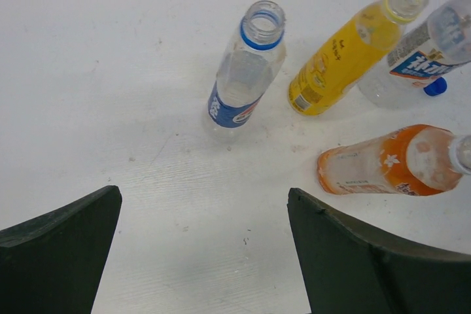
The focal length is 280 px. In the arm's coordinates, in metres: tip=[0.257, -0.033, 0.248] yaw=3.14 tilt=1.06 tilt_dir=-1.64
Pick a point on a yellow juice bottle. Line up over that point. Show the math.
Yellow juice bottle: at (367, 37)
Where the gripper would land: (190, 203)
Gap right in the image ≈ 0.151 m
Gap up in the image ≈ 0.145 m
Image right, in the arm's axes = (cos(yaw), sin(yaw)) = (cos(3.14), sin(3.14)) = (-1.000, 0.002)
Image up, in the arm's axes = (-sin(yaw), cos(yaw)) = (-0.002, -1.000)
Move = gap right * image right + gap up * image up = 0.151 * (-1.000, 0.002) + 0.145 * (-0.002, -1.000) = (-0.151, -0.145) m
New position = tip + move = (0.257, -0.033) + (-0.151, -0.145) = (0.106, -0.178) m
Distance to move = sqrt((-0.151)^2 + (-0.145)^2) = 0.209 m
Lined up already (within 0.02 m)? 0.209 >= 0.02, so no
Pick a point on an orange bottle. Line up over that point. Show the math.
Orange bottle: at (413, 163)
Where the gripper would land: (190, 203)
Gap right in the image ≈ 0.181 m
Gap up in the image ≈ 0.031 m
Image right, in the arm's axes = (cos(yaw), sin(yaw)) = (cos(3.14), sin(3.14)) = (-1.000, 0.002)
Image up, in the arm's axes = (-sin(yaw), cos(yaw)) = (-0.002, -1.000)
Move = gap right * image right + gap up * image up = 0.181 * (-1.000, 0.002) + 0.031 * (-0.002, -1.000) = (-0.181, -0.031) m
New position = tip + move = (0.257, -0.033) + (-0.181, -0.031) = (0.076, -0.064) m
Distance to move = sqrt((-0.181)^2 + (-0.031)^2) = 0.184 m
Lined up already (within 0.02 m)? 0.184 >= 0.02, so no
